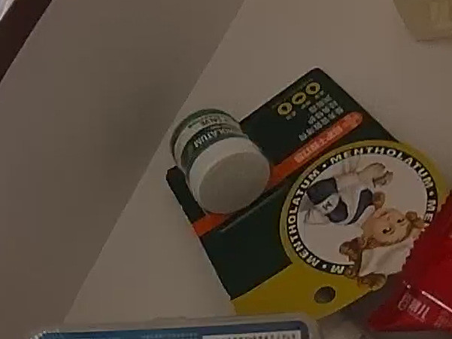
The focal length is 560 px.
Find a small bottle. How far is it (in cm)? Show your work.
Pixel: (226, 168)
Edge pixels: (184, 118), (250, 203)
Apparent size = sqrt((250 - 184)**2 + (203 - 118)**2) = 108 px
True size ~ 4.4 cm
Depth = focal length * true size / apparent size = 560 * 4.4 / 108 = 22.8 cm
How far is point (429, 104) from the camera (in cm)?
22.1
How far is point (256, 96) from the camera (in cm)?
25.5
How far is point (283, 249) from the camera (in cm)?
20.8
